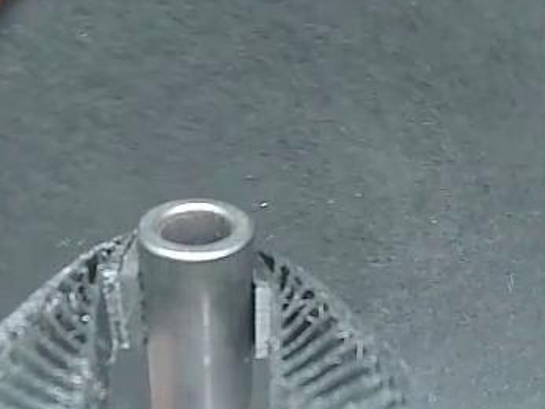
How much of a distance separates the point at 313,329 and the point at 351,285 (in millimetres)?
133

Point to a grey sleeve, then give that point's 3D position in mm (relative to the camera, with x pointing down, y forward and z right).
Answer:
(198,312), at (18, 122, -13)

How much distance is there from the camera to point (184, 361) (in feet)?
0.418

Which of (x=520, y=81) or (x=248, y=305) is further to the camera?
(x=520, y=81)

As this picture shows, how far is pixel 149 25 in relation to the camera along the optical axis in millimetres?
224

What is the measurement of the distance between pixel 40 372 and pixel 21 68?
154mm

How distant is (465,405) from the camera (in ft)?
0.832

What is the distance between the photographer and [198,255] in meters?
0.117

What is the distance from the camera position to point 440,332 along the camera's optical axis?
247mm

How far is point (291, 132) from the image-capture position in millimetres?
232

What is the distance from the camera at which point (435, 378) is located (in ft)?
0.824

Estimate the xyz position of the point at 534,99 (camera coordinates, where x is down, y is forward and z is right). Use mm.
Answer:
(-34, 230, 84)

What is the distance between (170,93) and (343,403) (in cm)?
15.1

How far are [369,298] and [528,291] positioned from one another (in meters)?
0.053

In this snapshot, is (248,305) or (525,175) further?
(525,175)

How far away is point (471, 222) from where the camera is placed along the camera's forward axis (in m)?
0.239

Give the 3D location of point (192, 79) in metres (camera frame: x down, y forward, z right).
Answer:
(-0.041, 0.228, -0.026)
